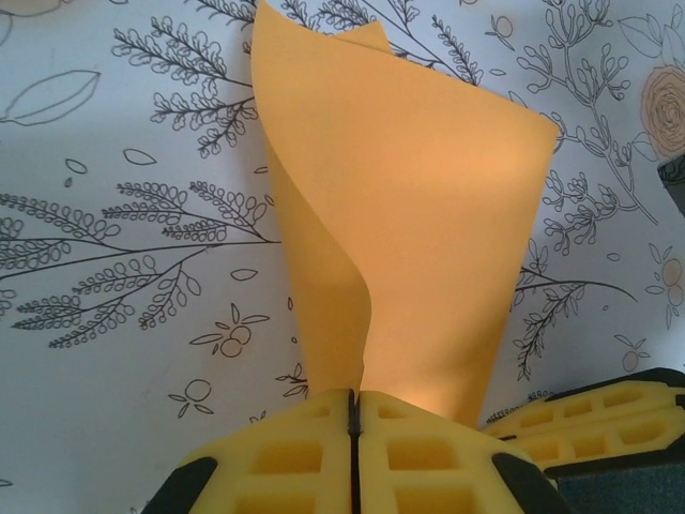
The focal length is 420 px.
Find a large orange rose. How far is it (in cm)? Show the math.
Location: (665, 88)
Opposite edges: (663, 67), (663, 154)
Size in pixels = 154 - 67 = 87 px
True size ≈ 3.5 cm
Distance = focal length · true size / size in pixels = 420 · 3.5 / 87 = 16.9 cm
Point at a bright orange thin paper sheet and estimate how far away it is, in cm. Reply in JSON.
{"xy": [408, 171], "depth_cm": 11.9}
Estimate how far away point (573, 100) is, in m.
0.15
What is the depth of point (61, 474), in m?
0.09
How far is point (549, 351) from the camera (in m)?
0.15
